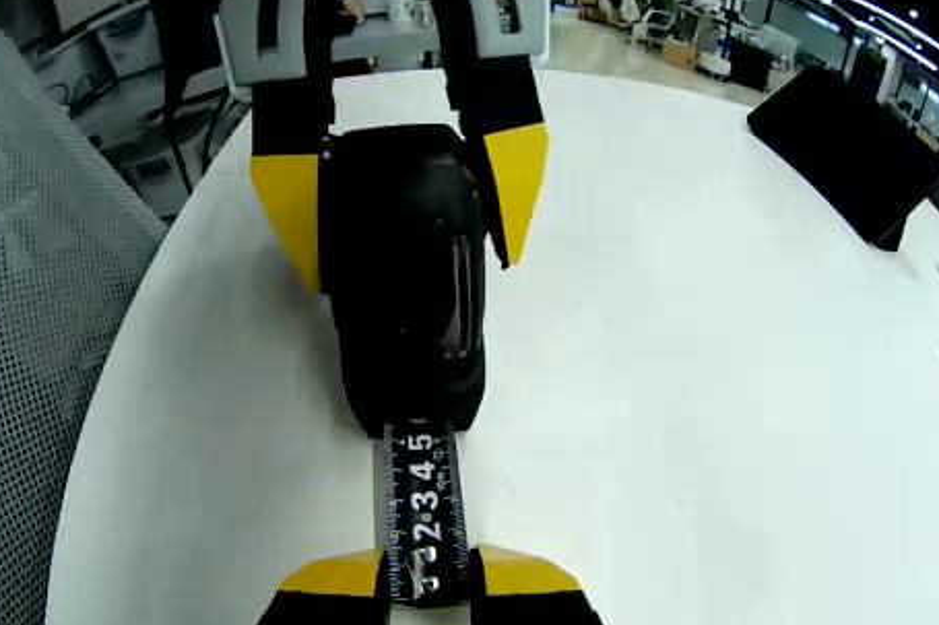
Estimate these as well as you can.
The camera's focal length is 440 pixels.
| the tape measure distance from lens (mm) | 132 |
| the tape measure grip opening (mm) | 23 |
